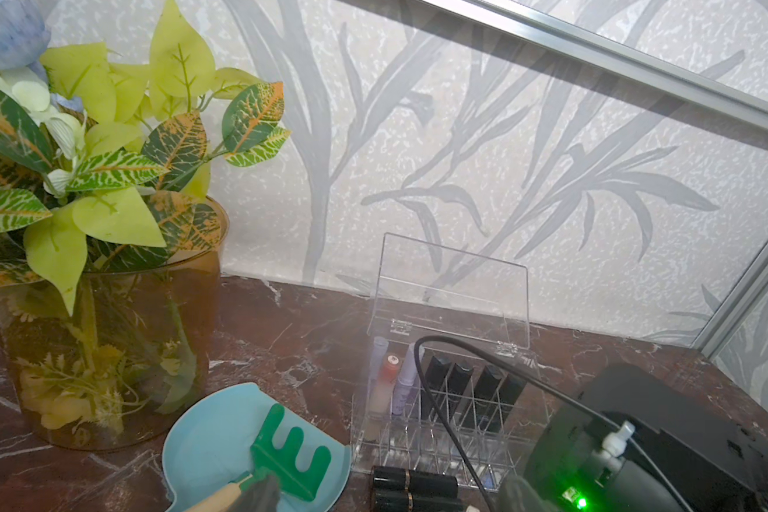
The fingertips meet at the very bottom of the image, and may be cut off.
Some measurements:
(1) Where does the amber vase sit laterally compared with the fingertips?
Solution: left 8 inches
(2) Forward gap along the gripper's axis between gripper tips and the amber vase?
Solution: 7 inches
